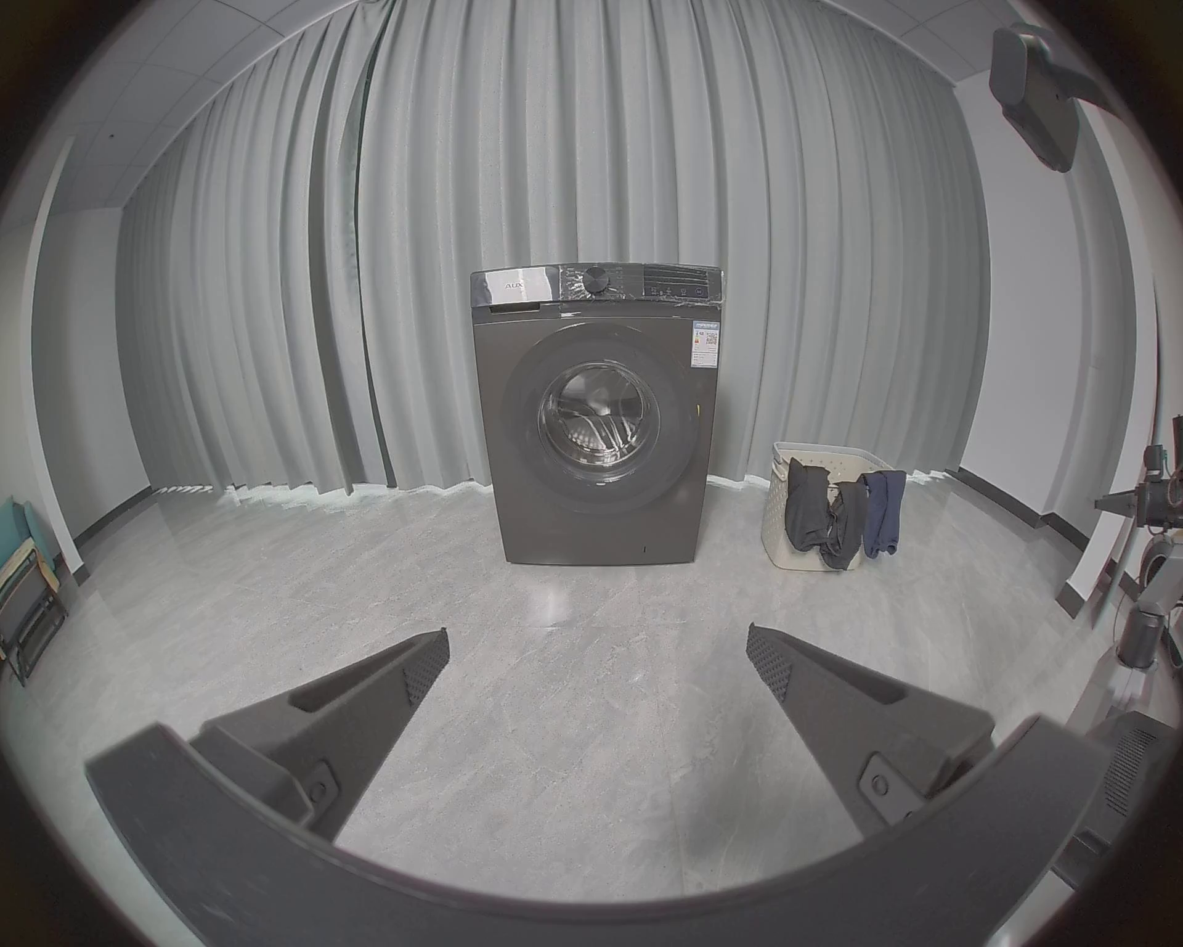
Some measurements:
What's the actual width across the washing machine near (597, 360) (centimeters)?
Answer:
Approx. 57.7 cm
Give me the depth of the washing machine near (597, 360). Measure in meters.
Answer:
Approx. 0.694 m
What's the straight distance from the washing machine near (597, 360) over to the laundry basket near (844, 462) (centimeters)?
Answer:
Approx. 93.0 cm
